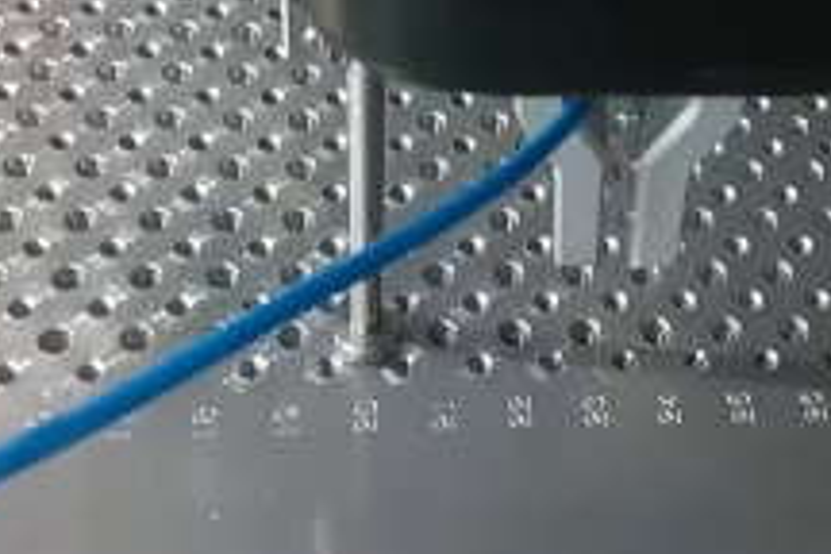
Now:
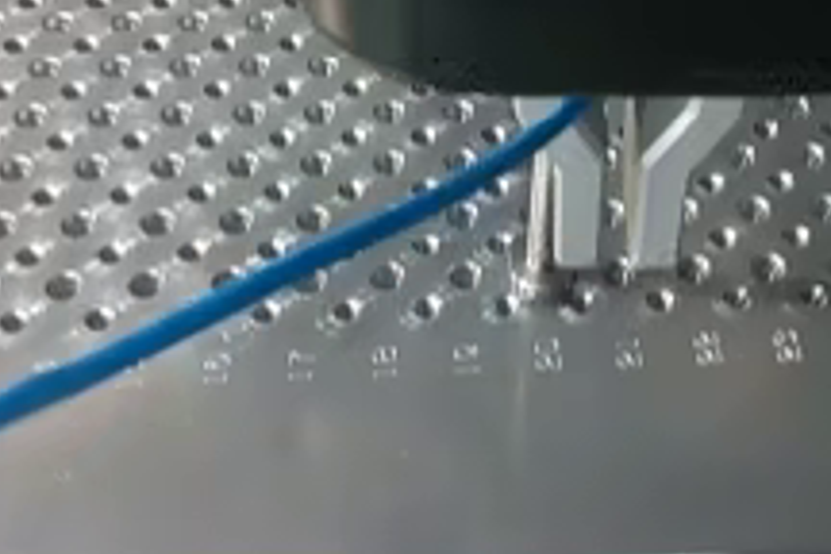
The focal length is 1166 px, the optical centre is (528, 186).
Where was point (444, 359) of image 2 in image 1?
[341, 425]
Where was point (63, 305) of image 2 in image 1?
out of view
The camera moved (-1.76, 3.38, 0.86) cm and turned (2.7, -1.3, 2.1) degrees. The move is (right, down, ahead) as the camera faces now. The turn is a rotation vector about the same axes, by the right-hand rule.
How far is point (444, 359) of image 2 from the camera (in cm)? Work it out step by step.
In image 1: (341, 425)
Lens distortion: small
Corrected for the turn = (341, 425) rotated by (-2.7, 1.3, -2.1) degrees = (376, 488)
Shift in y = 488 - 359 = 129 px
Pixels from centre = 488 - 186 = 302 px
Depth = (focal length * move down - pixels from centre * move ahead) / shift = (1166 * 3.38 - 302 * 0.86) / 129 = (3941.08 - 259.72) / 129 = 3681.36 / 129 = 28.5 cm
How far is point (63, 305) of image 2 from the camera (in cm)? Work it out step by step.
In image 1: out of view, so can't triangulate
Estimated depth ~ 28.9 cm
